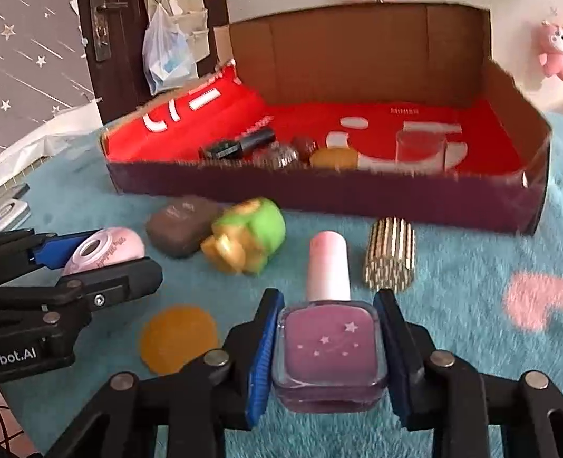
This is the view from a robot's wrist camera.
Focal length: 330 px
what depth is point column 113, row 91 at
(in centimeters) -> I'd say 83.0 centimeters.
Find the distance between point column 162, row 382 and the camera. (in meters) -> Roughly 0.078 meters.
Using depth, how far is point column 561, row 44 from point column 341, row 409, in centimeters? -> Approximately 134.7 centimeters.
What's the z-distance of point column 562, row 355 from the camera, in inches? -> Its depth is about 3.6 inches.
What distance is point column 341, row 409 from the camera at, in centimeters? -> Point column 341, row 409 sits about 9.0 centimeters away.
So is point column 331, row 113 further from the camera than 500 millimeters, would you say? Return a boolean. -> false
